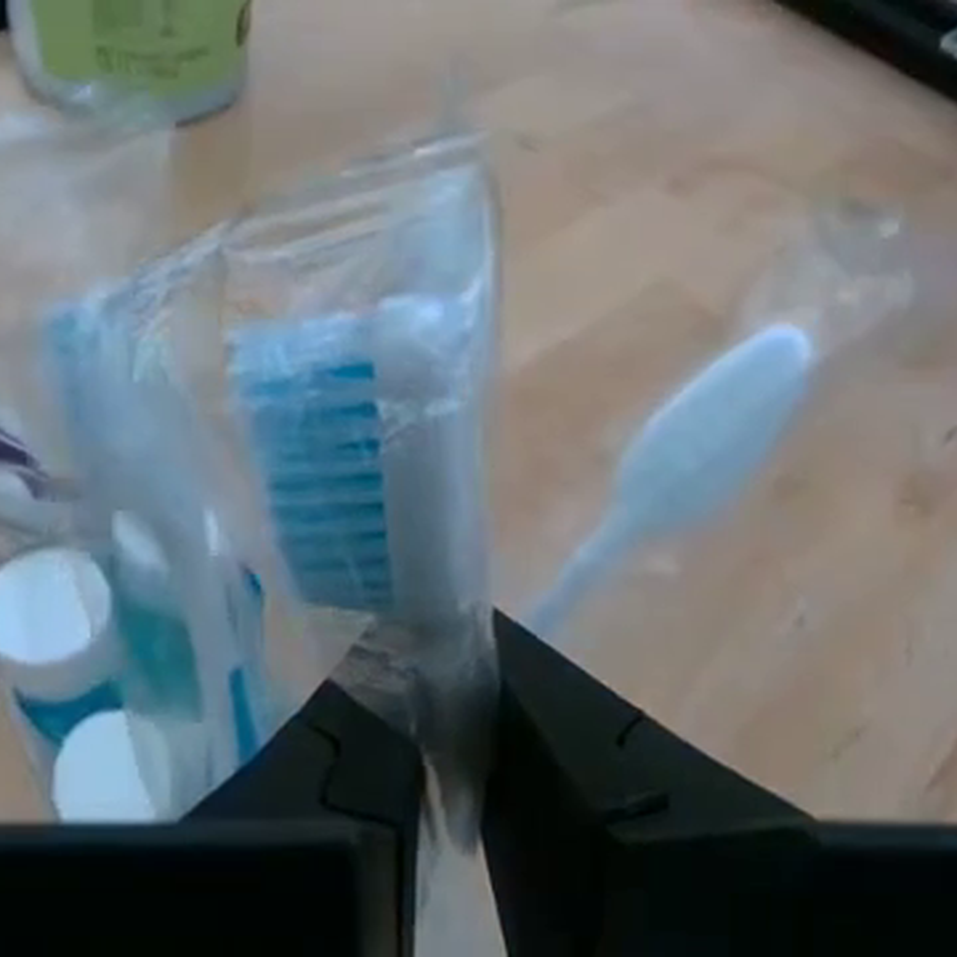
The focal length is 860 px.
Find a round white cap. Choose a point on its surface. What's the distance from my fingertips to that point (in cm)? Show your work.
Where the fingertips would meet: pixel (432, 637), depth ≈ 11.0 cm
Round white cap: pixel (46, 588), depth ≈ 15.1 cm
Forward = object depth - fingertip depth = 15.1 - 11.0 = 4.1 cm
Right of the fingertips ≈ -6.4 cm
Down from the fingertips ≈ -0.1 cm
Total distance = √(forward² + right² + down²) = √(4.1² + (-6.4)² + (-0.1)²) = 7.6 cm
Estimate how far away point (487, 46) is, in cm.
46.3
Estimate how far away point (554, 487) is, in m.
0.30
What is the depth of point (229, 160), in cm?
37.9
